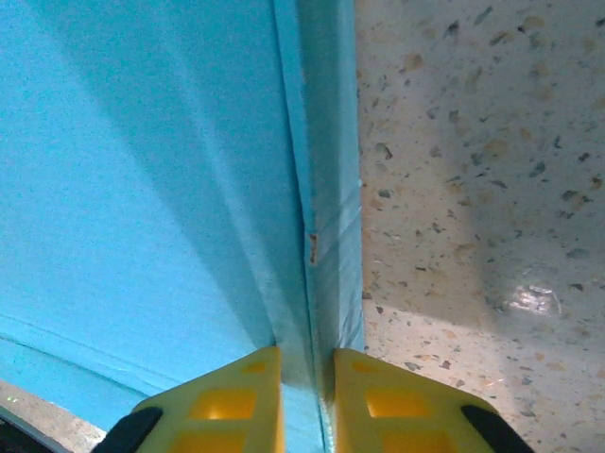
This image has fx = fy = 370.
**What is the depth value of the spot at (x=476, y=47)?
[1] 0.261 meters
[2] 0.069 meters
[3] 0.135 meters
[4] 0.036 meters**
[2] 0.069 meters

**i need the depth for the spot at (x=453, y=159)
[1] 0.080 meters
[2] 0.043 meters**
[1] 0.080 meters

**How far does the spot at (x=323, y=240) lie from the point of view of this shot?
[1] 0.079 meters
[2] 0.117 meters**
[1] 0.079 meters

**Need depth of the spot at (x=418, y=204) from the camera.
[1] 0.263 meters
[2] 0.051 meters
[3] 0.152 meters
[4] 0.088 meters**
[4] 0.088 meters

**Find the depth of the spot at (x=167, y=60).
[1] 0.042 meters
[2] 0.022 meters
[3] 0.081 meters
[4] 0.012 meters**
[3] 0.081 meters

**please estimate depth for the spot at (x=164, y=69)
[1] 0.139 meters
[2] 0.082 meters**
[2] 0.082 meters

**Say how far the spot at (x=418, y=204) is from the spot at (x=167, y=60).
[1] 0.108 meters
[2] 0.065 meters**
[2] 0.065 meters

